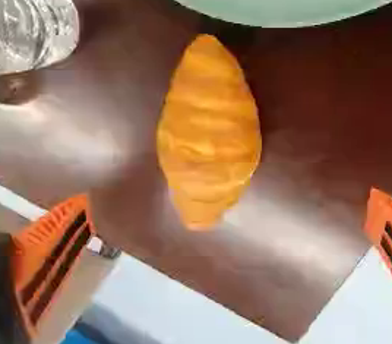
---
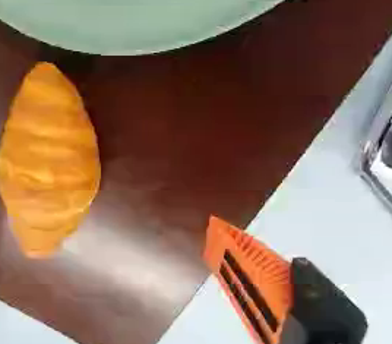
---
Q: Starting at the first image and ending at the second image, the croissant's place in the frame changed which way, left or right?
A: Left.
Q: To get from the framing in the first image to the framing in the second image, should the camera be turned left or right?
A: Right.
